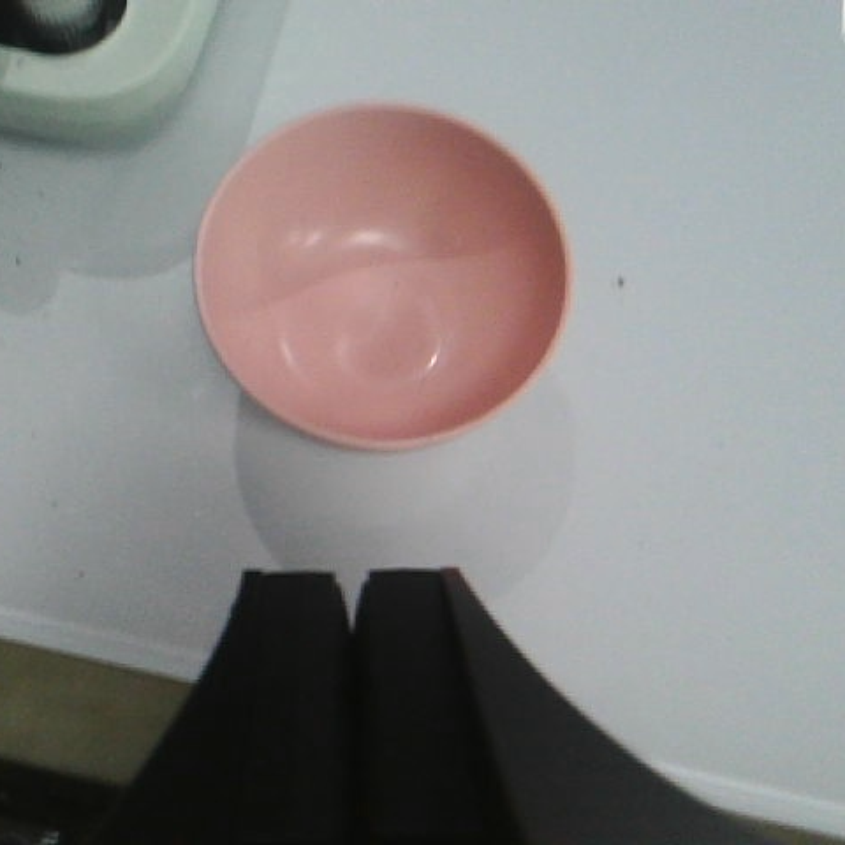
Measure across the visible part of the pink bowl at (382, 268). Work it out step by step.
Actual size ≈ 13.0 cm
Edge pixels: (255, 150), (505, 400)
Apparent size = √((505 - 255)² + (400 - 150)²) = 354 px
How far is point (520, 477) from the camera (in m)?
0.345
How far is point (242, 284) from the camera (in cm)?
33.3
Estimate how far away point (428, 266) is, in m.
0.364
